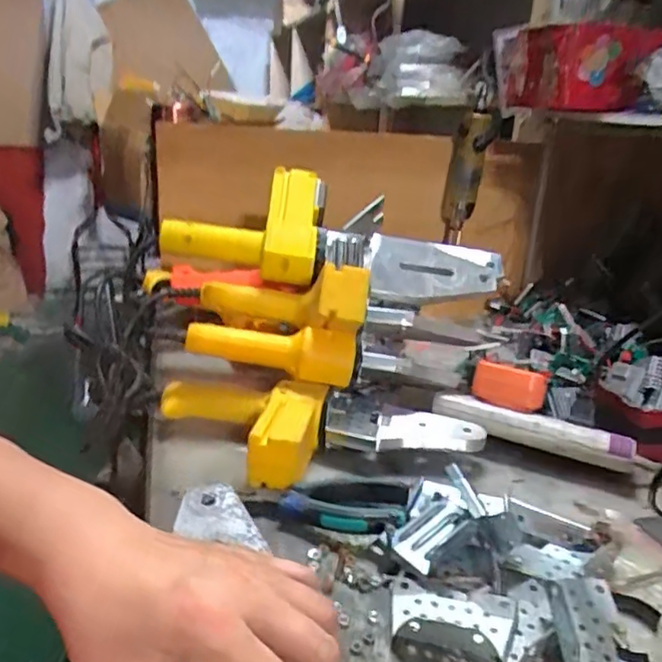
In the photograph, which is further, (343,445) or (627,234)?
(627,234)

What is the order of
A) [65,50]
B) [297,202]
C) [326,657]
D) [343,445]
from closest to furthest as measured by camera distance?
[326,657]
[343,445]
[297,202]
[65,50]

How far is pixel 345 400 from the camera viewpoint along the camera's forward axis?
1.795 feet

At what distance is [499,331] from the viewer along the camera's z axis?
2.531 ft

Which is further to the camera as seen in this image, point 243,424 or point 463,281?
point 463,281

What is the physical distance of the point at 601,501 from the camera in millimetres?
486

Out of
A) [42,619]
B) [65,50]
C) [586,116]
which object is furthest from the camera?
[65,50]

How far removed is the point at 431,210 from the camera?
33.11 inches

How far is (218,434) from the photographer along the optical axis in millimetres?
539

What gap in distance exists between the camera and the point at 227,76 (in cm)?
252.7

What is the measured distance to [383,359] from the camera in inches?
20.91

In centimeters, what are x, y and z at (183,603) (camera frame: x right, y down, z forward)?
(-5.8, 10.7, 23.3)

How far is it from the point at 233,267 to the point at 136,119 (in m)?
0.879

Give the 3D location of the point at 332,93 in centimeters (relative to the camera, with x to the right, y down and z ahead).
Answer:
(0.5, -61.7, 153.7)

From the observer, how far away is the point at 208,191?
0.831 meters

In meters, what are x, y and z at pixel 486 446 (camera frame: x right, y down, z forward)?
(0.139, 0.103, 0.529)

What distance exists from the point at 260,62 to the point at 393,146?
6.067 ft

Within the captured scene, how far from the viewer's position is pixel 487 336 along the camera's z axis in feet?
2.562

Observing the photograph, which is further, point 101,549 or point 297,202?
point 297,202

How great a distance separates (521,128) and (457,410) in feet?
1.676

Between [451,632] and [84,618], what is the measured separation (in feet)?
0.631

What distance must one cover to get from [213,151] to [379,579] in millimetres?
582

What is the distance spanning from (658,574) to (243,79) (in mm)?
2419
